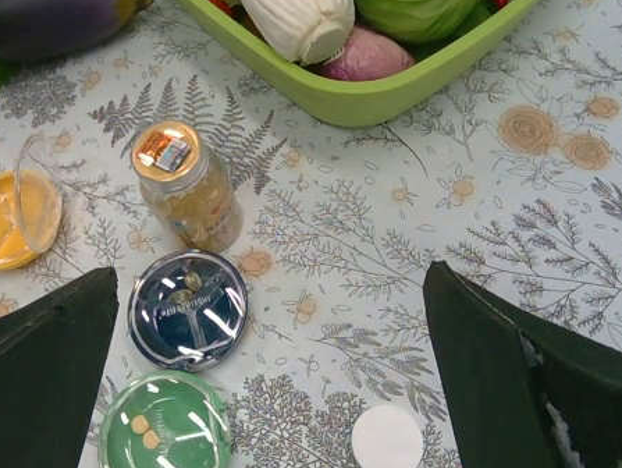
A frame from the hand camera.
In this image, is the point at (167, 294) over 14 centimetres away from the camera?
yes
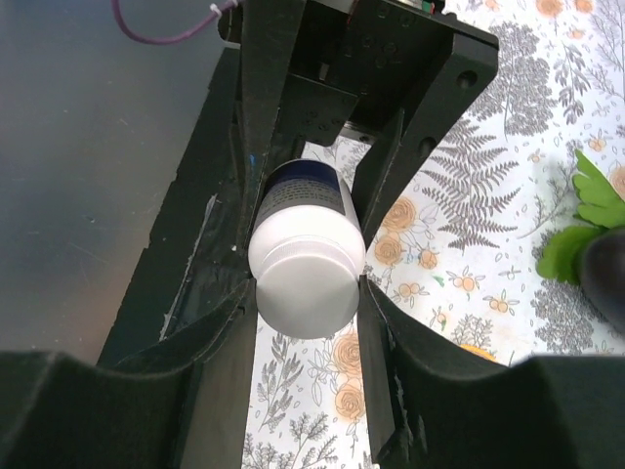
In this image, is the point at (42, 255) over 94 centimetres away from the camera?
no
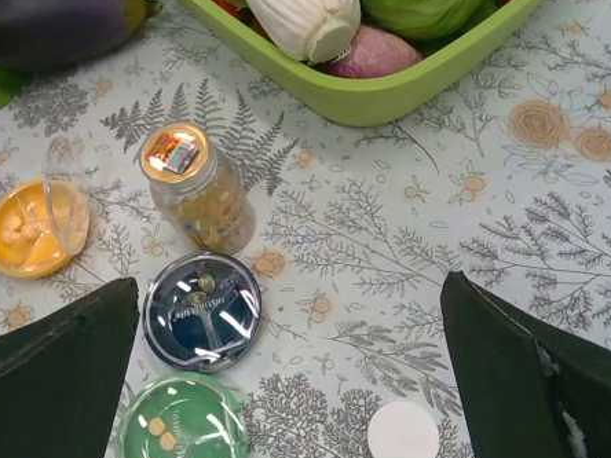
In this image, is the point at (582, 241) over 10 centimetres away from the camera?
yes
